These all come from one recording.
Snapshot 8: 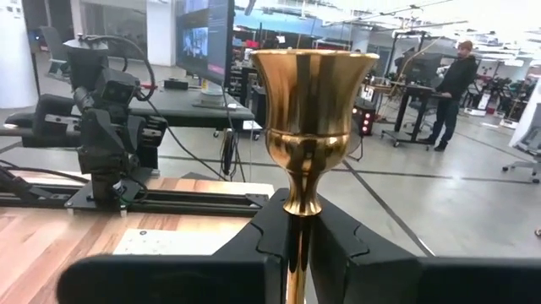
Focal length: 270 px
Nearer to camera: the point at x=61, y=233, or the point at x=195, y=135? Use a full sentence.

The nearer to the camera, of the point at x=61, y=233 and the point at x=195, y=135, is the point at x=61, y=233.

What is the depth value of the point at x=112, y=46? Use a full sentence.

The point at x=112, y=46 lies at roughly 1.6 ft from the camera.

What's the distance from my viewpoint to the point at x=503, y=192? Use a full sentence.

The photo places the point at x=503, y=192 at a depth of 10.3 ft.

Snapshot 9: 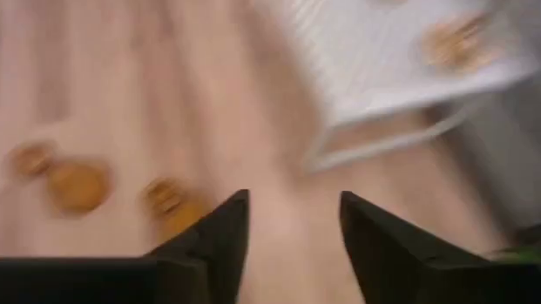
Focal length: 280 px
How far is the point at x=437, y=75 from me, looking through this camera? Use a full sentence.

From the look of it, the point at x=437, y=75 is 1.0 ft from the camera.

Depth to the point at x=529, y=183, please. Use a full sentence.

The estimated depth of the point at x=529, y=183 from the camera is 1.3 ft.

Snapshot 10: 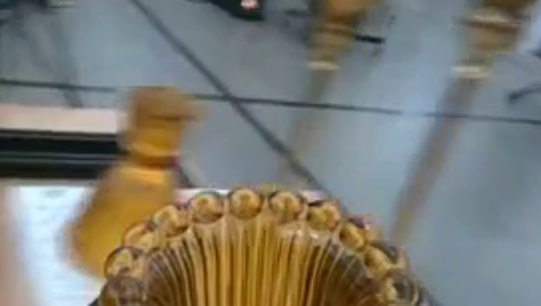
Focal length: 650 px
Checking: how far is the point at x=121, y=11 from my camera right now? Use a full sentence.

The point at x=121, y=11 has a depth from the camera of 14.0 ft.

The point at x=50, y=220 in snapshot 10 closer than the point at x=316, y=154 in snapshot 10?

yes

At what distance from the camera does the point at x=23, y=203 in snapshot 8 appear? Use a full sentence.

The point at x=23, y=203 in snapshot 8 has a depth from the camera of 1.9 ft.

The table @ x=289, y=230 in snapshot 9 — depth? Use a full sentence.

From the look of it, the table @ x=289, y=230 in snapshot 9 is 1.1 ft from the camera.

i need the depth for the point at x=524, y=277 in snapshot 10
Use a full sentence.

The point at x=524, y=277 in snapshot 10 is at a depth of 8.6 ft.

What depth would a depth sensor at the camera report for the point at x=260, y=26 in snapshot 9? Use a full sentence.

The distance between the lens and the point at x=260, y=26 in snapshot 9 is 1.6 ft.

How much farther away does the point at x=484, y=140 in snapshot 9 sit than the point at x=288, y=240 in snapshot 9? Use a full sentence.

Depth-wise, the point at x=484, y=140 in snapshot 9 exceeds the point at x=288, y=240 in snapshot 9 by 0.3 ft.

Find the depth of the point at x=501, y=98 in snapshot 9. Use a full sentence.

Measured from the camera, the point at x=501, y=98 in snapshot 9 is 1.4 ft away.

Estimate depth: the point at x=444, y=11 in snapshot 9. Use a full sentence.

From the lens, the point at x=444, y=11 in snapshot 9 is about 1.1 ft away.

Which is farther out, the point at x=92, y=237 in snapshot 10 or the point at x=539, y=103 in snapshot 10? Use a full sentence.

Between the point at x=92, y=237 in snapshot 10 and the point at x=539, y=103 in snapshot 10, the more distant from the lens is the point at x=539, y=103 in snapshot 10.

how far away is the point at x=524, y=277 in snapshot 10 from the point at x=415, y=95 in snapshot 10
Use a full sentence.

From the point at x=415, y=95 in snapshot 10 to the point at x=524, y=277 in snapshot 10 it is 6.3 ft.

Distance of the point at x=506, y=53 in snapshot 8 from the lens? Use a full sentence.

The point at x=506, y=53 in snapshot 8 is at a depth of 14.7 ft.

